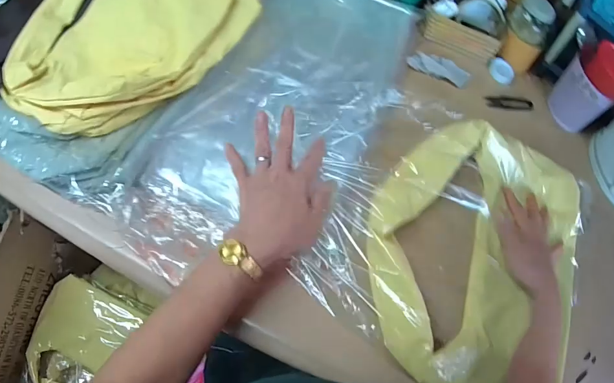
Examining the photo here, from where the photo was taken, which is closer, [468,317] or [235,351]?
[468,317]

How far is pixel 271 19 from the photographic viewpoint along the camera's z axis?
0.58 meters

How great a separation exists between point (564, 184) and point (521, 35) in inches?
9.60

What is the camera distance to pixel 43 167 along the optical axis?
408 mm

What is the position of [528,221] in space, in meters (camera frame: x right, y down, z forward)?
(0.287, 0.028, 0.453)

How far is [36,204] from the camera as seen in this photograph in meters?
0.48

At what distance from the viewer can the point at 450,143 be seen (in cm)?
47.0

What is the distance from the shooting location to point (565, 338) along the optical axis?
16.56 inches

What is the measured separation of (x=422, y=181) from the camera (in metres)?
0.46

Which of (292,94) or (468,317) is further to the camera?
(292,94)

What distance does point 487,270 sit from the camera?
446 millimetres

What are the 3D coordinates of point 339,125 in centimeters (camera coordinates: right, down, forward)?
(4.2, -8.3, 49.3)

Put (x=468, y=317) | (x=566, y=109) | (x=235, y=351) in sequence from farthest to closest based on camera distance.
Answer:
(x=566, y=109) → (x=235, y=351) → (x=468, y=317)

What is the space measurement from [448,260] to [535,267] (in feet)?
0.37

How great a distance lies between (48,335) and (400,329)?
0.78 m

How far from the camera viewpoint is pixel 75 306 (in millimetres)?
750

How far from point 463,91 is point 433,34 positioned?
10.7cm

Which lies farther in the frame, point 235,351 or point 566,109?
point 566,109

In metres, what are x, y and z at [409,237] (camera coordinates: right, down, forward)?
(0.129, 0.054, 0.483)

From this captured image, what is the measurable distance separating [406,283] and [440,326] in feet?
0.29

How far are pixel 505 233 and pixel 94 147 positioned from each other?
0.51m

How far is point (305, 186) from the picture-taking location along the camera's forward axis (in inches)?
16.57

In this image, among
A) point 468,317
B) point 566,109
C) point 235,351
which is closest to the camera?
point 468,317
